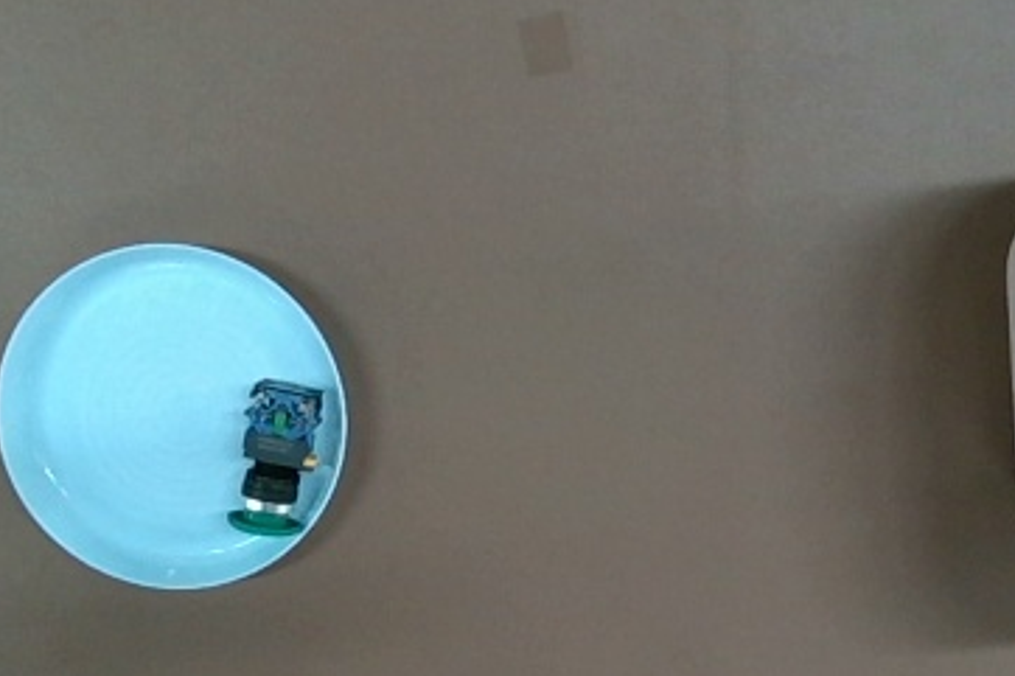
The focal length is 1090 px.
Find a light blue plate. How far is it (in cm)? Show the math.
Position in the image: (133, 363)
Endpoints: (171, 245), (171, 587)
Apparent span = 587 − 245 = 342 px
Actual span ≈ 18.3 cm
Distance = focal length × actual span ÷ apparent span = 1090 × 18.3 ÷ 342 = 58.3 cm
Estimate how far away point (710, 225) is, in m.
0.57
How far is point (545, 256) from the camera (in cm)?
57.3
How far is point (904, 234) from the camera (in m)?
0.57
